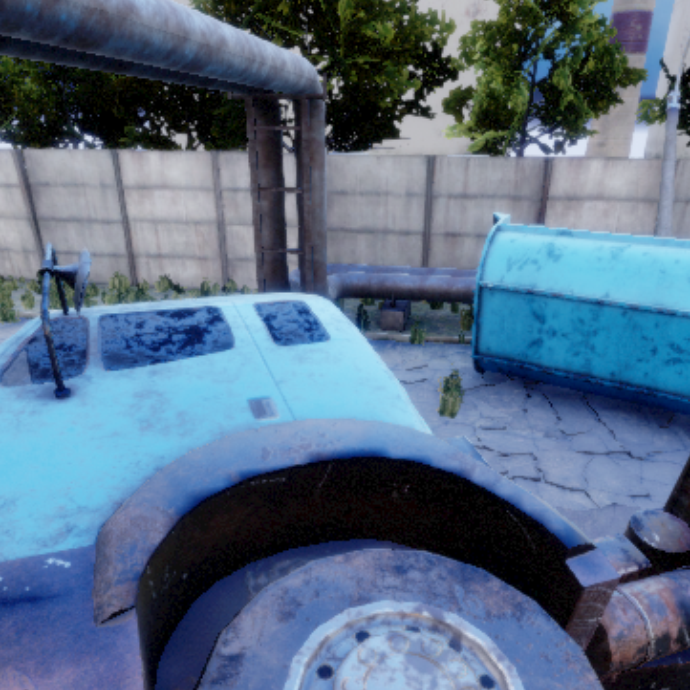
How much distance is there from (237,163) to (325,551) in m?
16.1

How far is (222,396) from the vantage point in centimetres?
295

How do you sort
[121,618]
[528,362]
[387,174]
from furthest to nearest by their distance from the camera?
[387,174] → [528,362] → [121,618]

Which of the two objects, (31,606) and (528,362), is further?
(528,362)

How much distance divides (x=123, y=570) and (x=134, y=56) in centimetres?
519

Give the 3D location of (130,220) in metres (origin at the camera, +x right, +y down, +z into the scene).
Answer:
(-6.16, -3.36, 18.64)

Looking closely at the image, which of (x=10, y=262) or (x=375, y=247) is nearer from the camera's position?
(x=375, y=247)

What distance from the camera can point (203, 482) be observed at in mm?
2297

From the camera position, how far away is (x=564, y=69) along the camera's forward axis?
21371 mm

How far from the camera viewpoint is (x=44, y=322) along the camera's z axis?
277cm

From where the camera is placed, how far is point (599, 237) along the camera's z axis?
10396 millimetres

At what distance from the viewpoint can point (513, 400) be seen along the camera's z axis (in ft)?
35.2

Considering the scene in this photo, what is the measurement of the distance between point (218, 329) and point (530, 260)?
7.34m

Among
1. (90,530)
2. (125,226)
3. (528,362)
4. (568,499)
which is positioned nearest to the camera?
(90,530)

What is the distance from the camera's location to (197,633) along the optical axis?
89.1 inches

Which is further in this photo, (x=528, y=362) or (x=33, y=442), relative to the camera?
(x=528, y=362)

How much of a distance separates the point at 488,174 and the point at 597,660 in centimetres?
1517

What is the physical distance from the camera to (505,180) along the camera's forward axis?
16.2 metres

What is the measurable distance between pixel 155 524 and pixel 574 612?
1.54 meters

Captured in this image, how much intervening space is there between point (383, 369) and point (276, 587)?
5.05 ft

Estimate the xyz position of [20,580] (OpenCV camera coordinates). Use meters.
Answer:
(-1.05, 0.77, 1.90)

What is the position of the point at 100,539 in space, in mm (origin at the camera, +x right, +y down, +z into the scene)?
(-852, 691, 2061)

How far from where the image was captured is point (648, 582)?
101 inches
